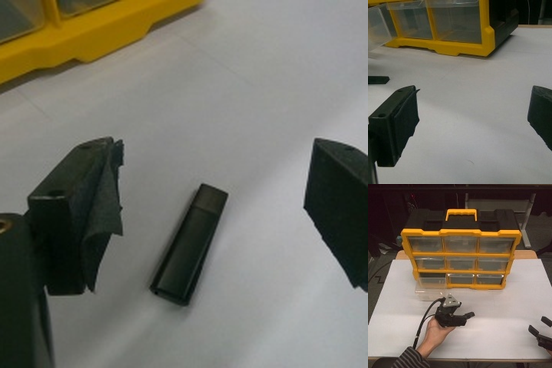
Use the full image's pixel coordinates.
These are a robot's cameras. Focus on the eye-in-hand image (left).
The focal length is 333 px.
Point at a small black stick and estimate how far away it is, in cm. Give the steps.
Location: (190, 242)
Edges: (175, 237), (208, 250)
Span in pixels = √((208 − 175)² + (250 − 237)²) = 35 px
Real span ≈ 1.6 cm
Distance from the camera = focal length × real span ÷ span in pixels = 333 × 1.6 ÷ 35 = 15.2 cm
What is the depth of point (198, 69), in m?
0.231
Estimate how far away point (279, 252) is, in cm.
16.5
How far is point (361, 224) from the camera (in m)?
0.083
